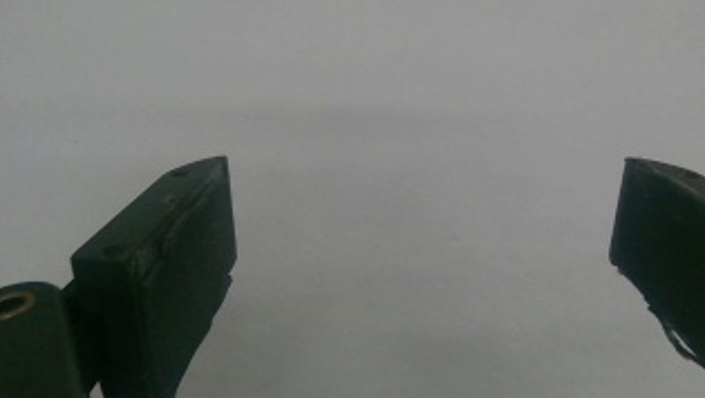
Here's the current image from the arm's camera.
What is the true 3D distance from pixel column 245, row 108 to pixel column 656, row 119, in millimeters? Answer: 151
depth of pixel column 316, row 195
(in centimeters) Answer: 14.6
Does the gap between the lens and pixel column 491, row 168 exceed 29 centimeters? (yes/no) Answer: no
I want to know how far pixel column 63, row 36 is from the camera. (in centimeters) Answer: 17.1
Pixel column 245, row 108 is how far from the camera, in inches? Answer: 6.3
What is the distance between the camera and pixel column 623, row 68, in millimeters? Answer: 191
